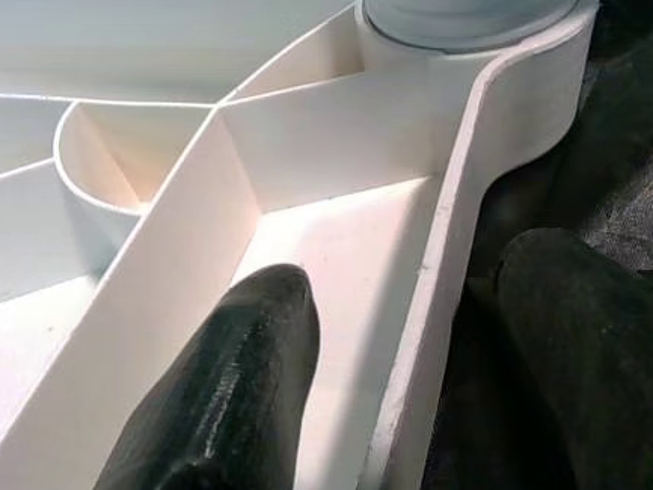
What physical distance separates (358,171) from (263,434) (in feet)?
0.33

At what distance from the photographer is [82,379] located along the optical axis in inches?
4.48

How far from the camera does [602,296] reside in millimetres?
76

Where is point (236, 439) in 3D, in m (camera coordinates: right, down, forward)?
(-0.009, 0.020, 0.064)

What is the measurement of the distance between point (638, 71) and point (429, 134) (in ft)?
0.18

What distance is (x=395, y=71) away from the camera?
0.447 ft

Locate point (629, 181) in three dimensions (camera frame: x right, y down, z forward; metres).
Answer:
(0.065, -0.013, 0.125)

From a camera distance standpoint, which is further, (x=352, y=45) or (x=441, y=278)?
(x=352, y=45)

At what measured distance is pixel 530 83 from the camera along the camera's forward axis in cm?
12.7

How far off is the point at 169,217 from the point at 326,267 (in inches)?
1.55

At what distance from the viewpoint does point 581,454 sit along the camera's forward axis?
77mm

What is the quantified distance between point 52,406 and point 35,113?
0.09 meters

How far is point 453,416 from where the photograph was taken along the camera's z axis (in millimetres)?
106

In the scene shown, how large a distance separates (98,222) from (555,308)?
0.353ft

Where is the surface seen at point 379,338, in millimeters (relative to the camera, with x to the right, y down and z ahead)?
(12, 20, 132)

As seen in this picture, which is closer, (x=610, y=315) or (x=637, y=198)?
(x=610, y=315)

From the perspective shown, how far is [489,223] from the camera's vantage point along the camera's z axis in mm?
137

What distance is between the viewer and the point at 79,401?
11.3cm

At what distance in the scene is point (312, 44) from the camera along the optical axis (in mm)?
149

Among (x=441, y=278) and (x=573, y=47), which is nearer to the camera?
(x=441, y=278)
